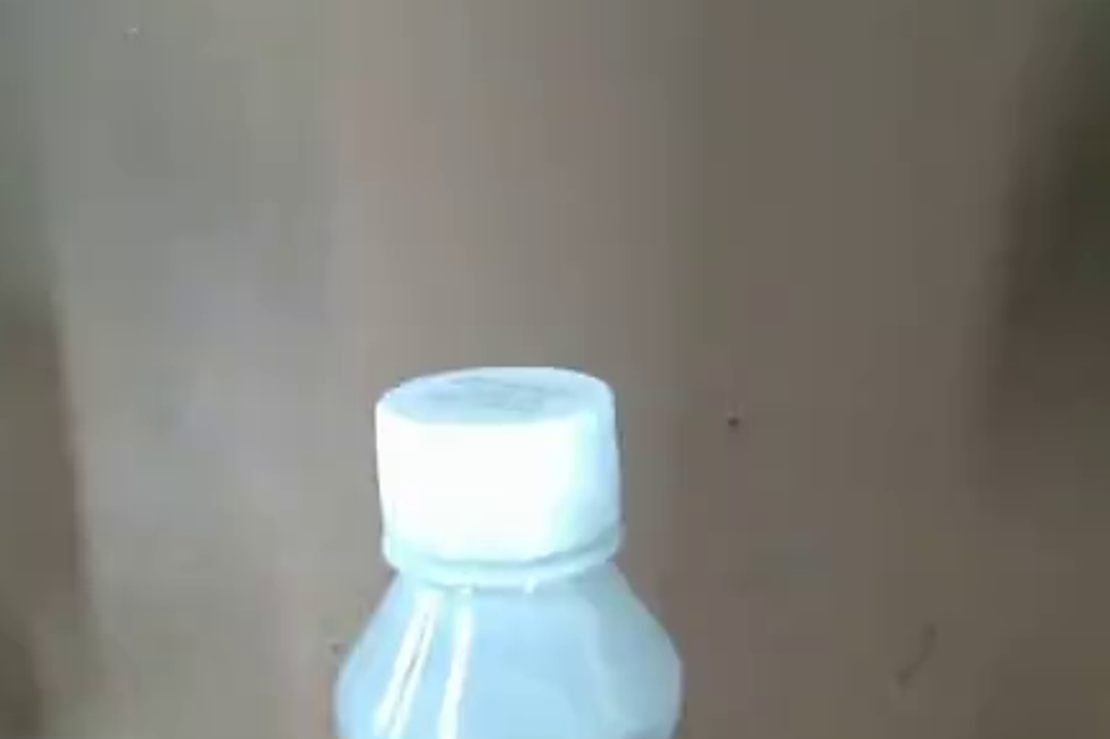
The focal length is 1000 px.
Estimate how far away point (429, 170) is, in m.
0.295
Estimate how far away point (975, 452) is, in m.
0.300
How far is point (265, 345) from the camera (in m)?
0.314
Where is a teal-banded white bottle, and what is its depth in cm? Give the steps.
Position in the image: (508, 704)
Edges: (337, 717), (675, 717)
Size in the image = 675 - 337 = 338 px
Physical size ≈ 4.0 cm
Distance = focal length × physical size / size in the image = 1000 × 4.0 / 338 = 11.8 cm
